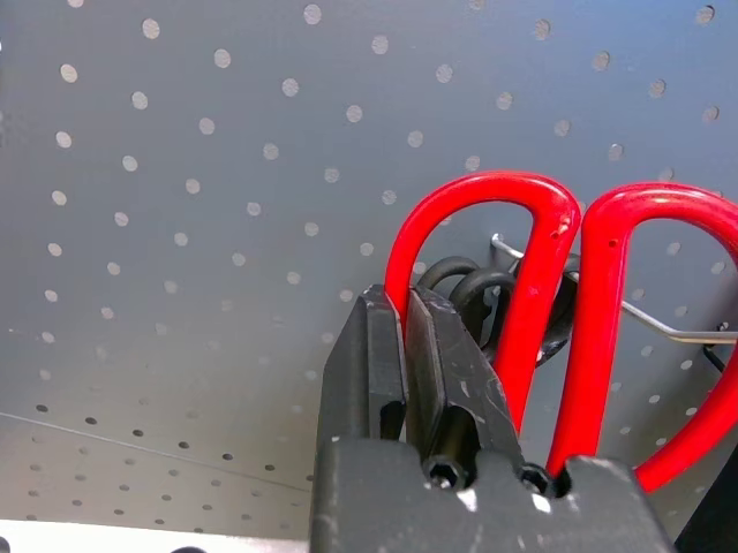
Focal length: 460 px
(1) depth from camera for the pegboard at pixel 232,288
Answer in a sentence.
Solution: Seen from the camera, the pegboard at pixel 232,288 lies at a depth of 20.3 centimetres.
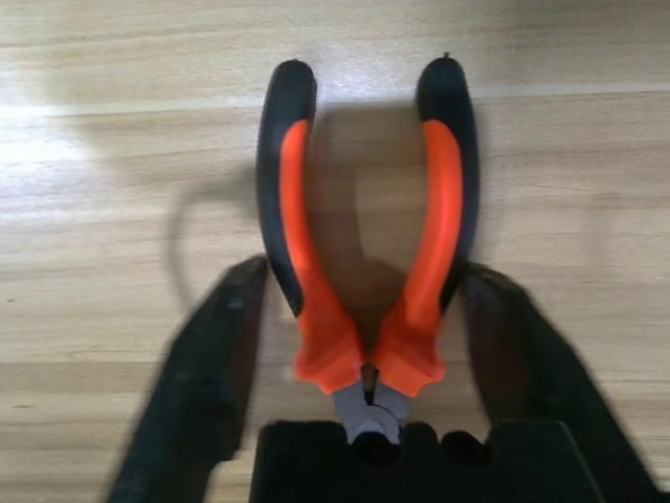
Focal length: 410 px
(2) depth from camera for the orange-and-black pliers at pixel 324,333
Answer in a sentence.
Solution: Seen from the camera, the orange-and-black pliers at pixel 324,333 lies at a depth of 10.7 centimetres.
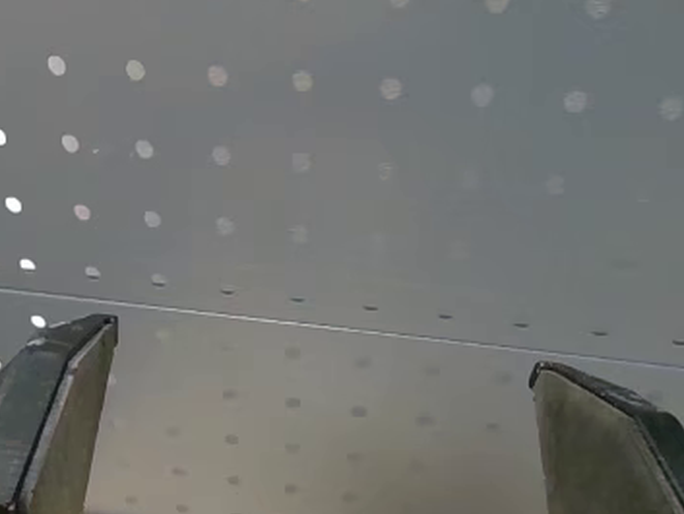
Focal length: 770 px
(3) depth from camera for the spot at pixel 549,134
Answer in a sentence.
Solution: Seen from the camera, the spot at pixel 549,134 lies at a depth of 21.5 centimetres.
